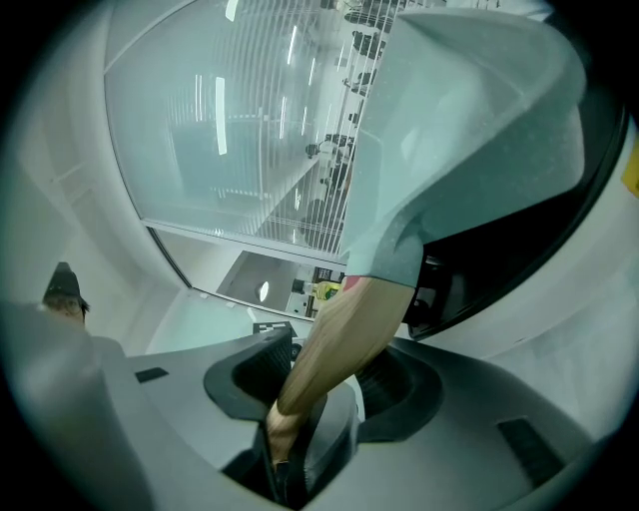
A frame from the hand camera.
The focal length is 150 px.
Input: Report the depth value at the spot at 232,160. Tell me briefly.
Output: Close to 18.9 in.
Input: Report the depth value at the spot at 217,333. Tell me briefly.
Output: Close to 46.0 in.
Input: Report the depth value at the spot at 203,207. Tell me briefly.
Output: Close to 25.1 in.
Input: Report the depth value at the spot at 247,142. Tell me briefly.
Output: Close to 17.0 in.
Input: Report the depth value at the spot at 207,219. Tell me briefly.
Output: Close to 27.1 in.
Input: Report the depth value at the spot at 233,220. Tell me briefly.
Output: Close to 27.0 in.
Input: What distance separates the spot at 217,333 from the spot at 203,207? Tell me briefly.
Output: Around 46.3 in, point to point.
Input: Let me know the depth of the spot at 325,212. Tell me briefly.
Output: Estimated at 23.9 in.
